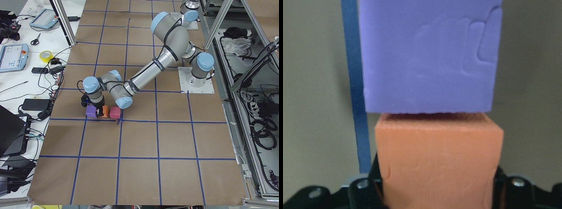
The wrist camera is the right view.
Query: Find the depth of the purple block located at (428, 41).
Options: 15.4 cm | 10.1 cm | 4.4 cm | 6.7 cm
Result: 10.1 cm
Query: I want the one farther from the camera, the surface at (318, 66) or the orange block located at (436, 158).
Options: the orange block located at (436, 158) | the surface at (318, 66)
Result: the surface at (318, 66)
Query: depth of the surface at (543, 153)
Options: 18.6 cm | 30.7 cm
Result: 18.6 cm
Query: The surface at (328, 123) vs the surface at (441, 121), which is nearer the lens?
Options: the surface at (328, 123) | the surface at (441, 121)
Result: the surface at (441, 121)
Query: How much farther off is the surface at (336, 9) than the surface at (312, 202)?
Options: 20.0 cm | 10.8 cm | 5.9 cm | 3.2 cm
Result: 5.9 cm
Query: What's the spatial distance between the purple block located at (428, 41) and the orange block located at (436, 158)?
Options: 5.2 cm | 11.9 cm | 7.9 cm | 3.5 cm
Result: 5.2 cm
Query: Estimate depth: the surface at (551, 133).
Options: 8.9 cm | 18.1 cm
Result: 18.1 cm
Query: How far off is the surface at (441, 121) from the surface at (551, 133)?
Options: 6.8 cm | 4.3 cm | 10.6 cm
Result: 10.6 cm
